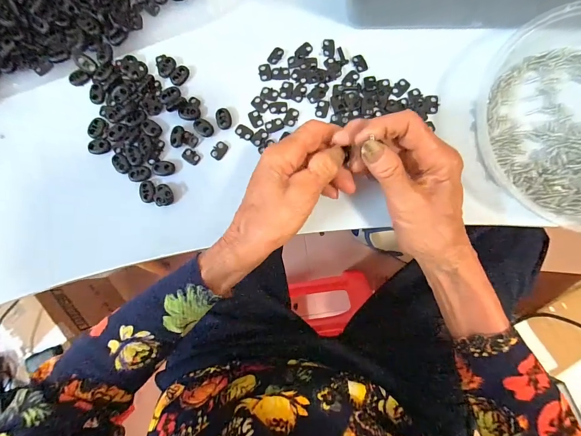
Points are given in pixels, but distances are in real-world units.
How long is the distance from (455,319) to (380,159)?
15.5 centimetres

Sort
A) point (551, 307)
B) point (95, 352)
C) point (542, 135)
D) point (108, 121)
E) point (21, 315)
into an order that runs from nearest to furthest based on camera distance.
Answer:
1. point (95, 352)
2. point (542, 135)
3. point (108, 121)
4. point (551, 307)
5. point (21, 315)

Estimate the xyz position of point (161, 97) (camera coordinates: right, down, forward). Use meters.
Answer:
(-0.132, -0.123, 0.314)

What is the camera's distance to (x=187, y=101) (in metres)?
0.313

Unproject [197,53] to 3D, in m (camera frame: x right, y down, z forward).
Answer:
(-0.098, -0.173, 0.321)

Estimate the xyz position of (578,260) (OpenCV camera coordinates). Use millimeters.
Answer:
(1648, 246, 1756)

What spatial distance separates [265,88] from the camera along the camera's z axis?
0.313 m

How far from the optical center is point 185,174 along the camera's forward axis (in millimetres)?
307

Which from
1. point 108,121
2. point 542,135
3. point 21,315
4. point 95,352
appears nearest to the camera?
point 95,352

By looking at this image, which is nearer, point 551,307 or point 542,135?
point 542,135

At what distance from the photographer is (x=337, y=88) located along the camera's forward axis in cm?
30.5

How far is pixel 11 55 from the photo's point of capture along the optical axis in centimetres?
31.1

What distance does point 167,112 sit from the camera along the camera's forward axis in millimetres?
312

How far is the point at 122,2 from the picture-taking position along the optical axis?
31.2 cm

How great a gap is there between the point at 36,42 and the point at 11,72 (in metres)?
0.043

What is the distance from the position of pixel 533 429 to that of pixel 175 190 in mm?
364

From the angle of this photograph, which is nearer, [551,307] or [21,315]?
[551,307]

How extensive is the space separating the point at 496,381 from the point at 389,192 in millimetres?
179

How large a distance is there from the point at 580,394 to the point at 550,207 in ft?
1.403

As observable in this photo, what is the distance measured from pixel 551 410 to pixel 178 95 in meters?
0.423

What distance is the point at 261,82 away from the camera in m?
0.313

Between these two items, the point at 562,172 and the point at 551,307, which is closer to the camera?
the point at 562,172

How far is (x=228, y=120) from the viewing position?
309 mm
